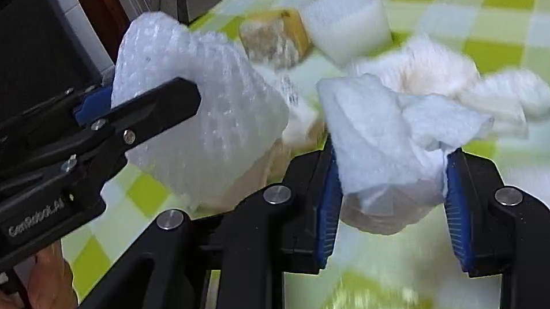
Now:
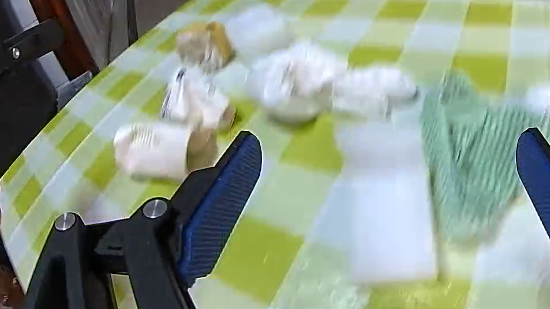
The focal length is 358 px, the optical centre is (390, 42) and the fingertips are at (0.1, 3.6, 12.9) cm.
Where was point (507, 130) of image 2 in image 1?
out of view
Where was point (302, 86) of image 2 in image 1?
[424, 96]
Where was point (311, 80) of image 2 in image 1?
[435, 89]
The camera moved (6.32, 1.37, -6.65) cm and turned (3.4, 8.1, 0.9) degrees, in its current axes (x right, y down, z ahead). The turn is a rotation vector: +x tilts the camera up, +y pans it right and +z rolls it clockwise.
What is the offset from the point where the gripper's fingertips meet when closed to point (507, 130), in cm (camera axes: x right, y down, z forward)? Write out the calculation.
Match in image 1: out of view, so can't triangulate
Estimated depth: about 24.8 cm
Right of the camera: about 8.7 cm
Down from the camera: about 6.5 cm
From the fingertips = (right, down, depth) - fingertips = (8.7, 6.5, 24.8) - (0.1, 3.6, 12.9) = (8.6, 2.9, 11.9) cm
Between the fingers? no
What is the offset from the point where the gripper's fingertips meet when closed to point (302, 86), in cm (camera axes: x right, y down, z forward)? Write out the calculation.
Match in image 1: (424, 96)
Lens distortion: small
Without the rotation = (424, 96) rotated by (-3.4, -8.1, -0.9) degrees = (374, 118)
Disparity in x = 374 - 302 = 72 px
Pixels from centre = 374 - 390 = -16 px
Depth = (focal length * move right - pixels from centre * move ahead) / disparity = (358 * 6.32 - (-16) * (-6.65)) / 72 = (2262.56 - 106.4) / 72 = 2156.16 / 72 = 29.9 cm
Right of the camera: about -7.6 cm
Down from the camera: about 3.8 cm
From the fingertips = (right, down, depth) - fingertips = (-7.6, 3.8, 29.9) - (0.1, 3.6, 12.9) = (-7.7, 0.2, 17.0) cm
Between the fingers? no
